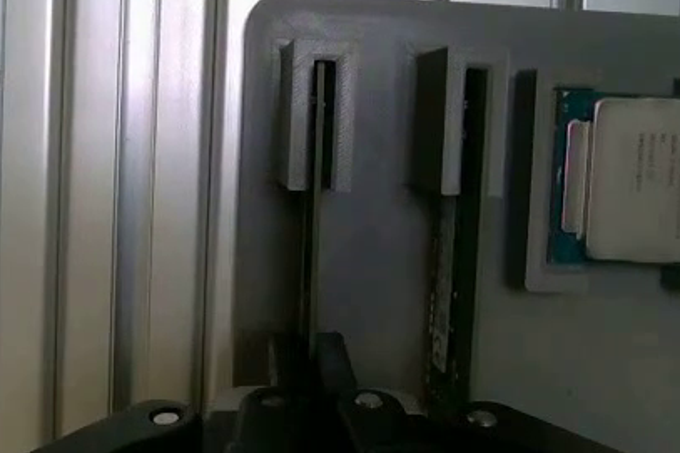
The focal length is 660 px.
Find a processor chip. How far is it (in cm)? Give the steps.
Location: (645, 191)
Endpoints: (643, 264), (651, 97)
Apparent size = √((651 - 643)² + (264 - 97)²) = 167 px
Real size ≈ 4.3 cm
Distance from the camera = focal length × real size / apparent size = 660 × 4.3 / 167 = 17.0 cm
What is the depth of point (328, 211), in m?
0.174
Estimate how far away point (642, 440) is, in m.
0.185
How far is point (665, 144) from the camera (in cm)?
16.7
